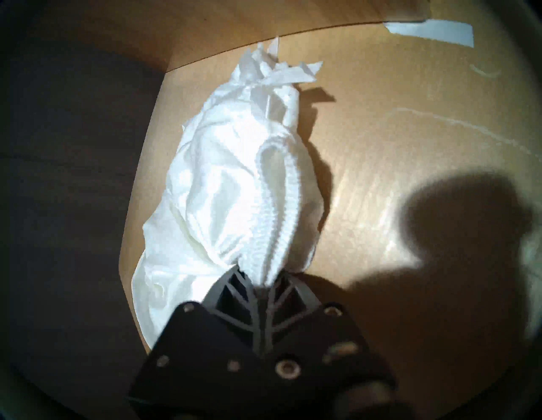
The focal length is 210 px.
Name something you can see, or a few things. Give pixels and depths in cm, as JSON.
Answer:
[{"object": "pants", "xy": [228, 181], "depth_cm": 11.2}]

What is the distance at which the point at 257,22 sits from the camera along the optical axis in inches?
4.48

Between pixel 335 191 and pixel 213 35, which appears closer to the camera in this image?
pixel 335 191

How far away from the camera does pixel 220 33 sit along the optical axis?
138 millimetres

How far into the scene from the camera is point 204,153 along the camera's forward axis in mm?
120

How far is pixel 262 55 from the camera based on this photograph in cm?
12.5

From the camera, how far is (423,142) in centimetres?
7.1

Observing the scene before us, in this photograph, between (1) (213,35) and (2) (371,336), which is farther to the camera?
(1) (213,35)

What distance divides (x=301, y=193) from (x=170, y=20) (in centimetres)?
17.0

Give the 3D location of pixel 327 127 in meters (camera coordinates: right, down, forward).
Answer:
(0.029, -0.040, 0.099)

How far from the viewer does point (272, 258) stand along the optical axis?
0.314ft

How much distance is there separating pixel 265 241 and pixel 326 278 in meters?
0.034

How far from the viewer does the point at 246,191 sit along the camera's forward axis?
109 millimetres

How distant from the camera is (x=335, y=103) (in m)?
0.096

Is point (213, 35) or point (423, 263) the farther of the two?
point (213, 35)

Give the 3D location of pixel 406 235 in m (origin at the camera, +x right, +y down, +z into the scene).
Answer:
(0.052, 0.010, 0.073)

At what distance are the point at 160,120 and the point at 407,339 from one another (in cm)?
32.4

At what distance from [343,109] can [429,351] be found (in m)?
0.108
